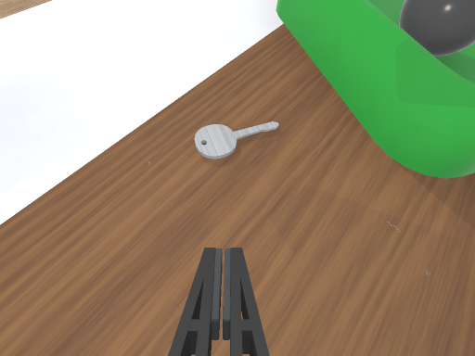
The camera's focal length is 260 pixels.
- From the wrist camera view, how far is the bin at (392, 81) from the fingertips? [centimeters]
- It's 14.3 cm.
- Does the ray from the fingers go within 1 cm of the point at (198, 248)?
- no
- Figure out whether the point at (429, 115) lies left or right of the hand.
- Right, judging by the image.
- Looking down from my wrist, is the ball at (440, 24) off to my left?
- no
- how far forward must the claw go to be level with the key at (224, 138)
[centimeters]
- Roughly 9.0 cm.
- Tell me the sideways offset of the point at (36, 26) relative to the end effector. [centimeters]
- Best guess: 17.1 cm left.
